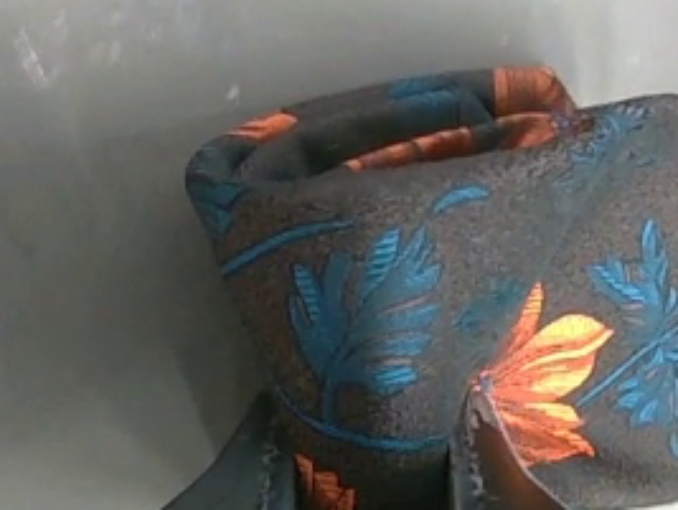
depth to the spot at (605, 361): 14.8 centimeters.
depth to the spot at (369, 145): 13.9 centimeters.
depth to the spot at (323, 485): 11.5 centimeters.
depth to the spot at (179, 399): 15.0 centimeters.
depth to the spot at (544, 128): 13.5 centimeters.
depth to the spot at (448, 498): 11.9 centimeters.
